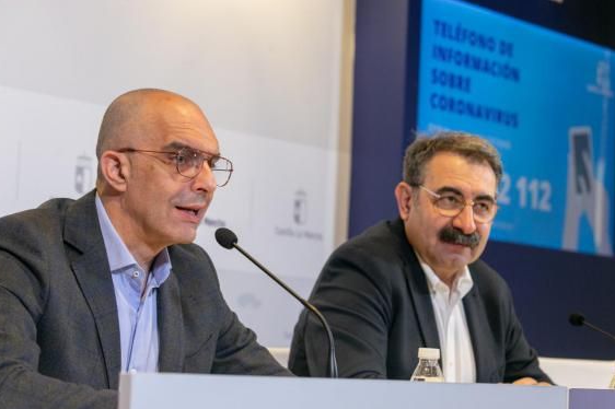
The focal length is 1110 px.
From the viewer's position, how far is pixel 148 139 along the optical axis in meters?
2.69

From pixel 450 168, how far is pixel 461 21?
81.3 inches

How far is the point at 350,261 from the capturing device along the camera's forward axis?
3333 mm

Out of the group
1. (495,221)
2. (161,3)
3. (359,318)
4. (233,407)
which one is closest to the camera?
(233,407)

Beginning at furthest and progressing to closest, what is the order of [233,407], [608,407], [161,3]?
[161,3] > [608,407] > [233,407]

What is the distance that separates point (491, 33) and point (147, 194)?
3221mm

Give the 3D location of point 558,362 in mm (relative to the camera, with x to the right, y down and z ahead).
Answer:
(828, 521, 3636)

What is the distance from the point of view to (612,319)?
20.3 feet

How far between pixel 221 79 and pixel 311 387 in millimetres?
3206

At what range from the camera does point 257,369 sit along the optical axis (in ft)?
9.25

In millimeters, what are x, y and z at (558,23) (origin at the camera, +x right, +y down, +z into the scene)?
(1339, -965, 5894)

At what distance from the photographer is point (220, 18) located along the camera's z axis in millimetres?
4559

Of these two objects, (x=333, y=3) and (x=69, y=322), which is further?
(x=333, y=3)

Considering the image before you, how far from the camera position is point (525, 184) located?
18.6 feet

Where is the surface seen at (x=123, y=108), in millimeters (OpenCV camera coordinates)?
(-451, -234, 2715)

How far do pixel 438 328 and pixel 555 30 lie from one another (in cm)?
296

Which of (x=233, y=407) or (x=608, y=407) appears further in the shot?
(x=608, y=407)

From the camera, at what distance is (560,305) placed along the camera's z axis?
231 inches

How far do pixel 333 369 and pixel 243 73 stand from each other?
248cm

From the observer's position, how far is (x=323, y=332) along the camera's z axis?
10.6ft

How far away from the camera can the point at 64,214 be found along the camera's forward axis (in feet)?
8.55

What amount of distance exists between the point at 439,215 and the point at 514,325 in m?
0.54

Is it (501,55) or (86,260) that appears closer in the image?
(86,260)
